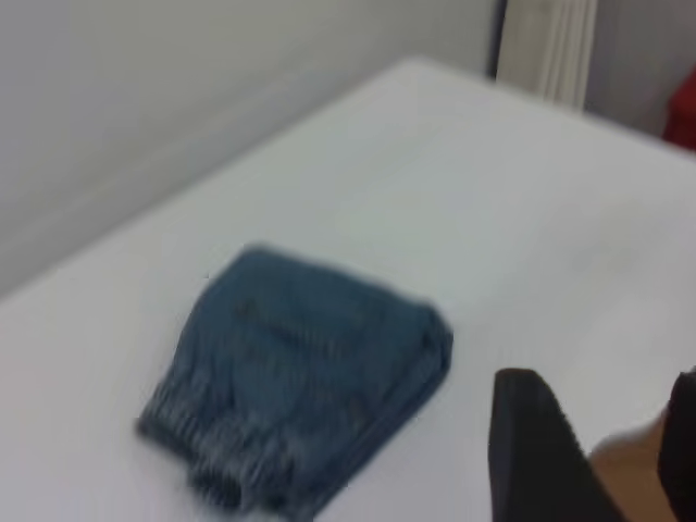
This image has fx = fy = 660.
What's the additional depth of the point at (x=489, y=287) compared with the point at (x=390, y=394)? ~0.141 m
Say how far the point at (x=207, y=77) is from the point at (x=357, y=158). ~0.210 m
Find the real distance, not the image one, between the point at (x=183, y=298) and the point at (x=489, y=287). ~0.326 m
